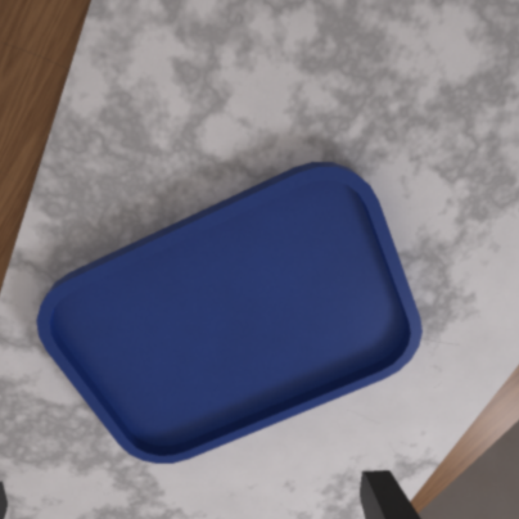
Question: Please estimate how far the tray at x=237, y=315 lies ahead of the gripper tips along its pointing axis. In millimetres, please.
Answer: 181

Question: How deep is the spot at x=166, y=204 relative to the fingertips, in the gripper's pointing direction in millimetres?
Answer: 180

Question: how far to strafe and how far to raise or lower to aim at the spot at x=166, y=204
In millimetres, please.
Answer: left 20; up 16

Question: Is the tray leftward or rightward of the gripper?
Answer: right

